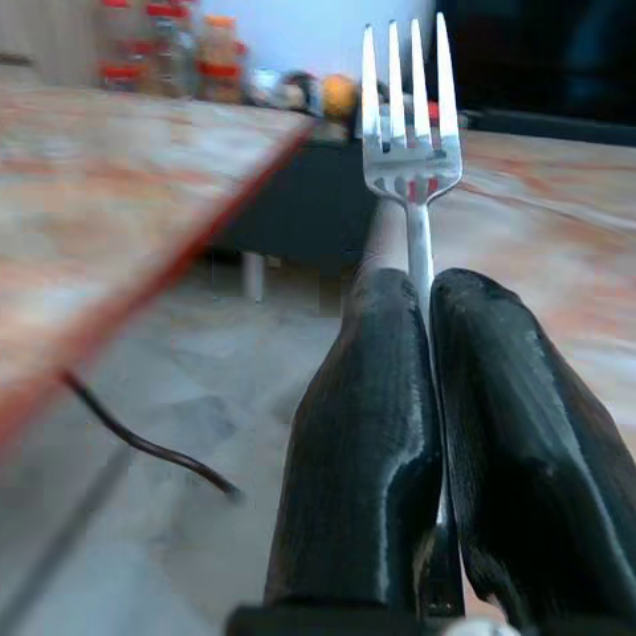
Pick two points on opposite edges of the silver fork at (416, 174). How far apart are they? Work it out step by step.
True span ~ 2.4 cm
Edge pixels: (364, 180), (462, 169)
Span in the image = sqrt((462 - 364)**2 + (180 - 169)**2) = 99 px
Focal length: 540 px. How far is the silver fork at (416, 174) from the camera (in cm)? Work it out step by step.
Distance = focal length * true span / span in the image = 540 * 2.4 / 99 = 13.1 cm
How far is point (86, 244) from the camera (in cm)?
40.6
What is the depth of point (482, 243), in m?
0.462
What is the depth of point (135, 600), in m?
0.825
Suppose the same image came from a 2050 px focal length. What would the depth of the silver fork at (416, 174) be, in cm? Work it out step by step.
Distance = focal length * true span / span in the image = 2050 * 2.4 / 99 = 49.7 cm
